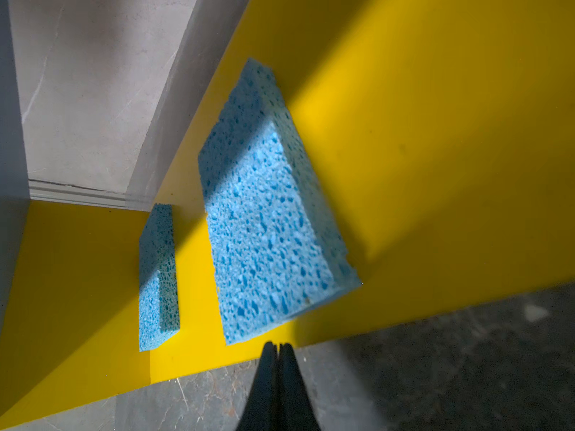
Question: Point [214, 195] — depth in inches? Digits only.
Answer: 5.3

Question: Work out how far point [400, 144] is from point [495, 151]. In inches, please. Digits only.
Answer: 0.9

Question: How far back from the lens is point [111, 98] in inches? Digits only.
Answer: 16.4

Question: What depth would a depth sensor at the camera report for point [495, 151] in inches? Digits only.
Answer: 2.4

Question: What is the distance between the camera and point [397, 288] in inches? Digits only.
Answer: 3.0

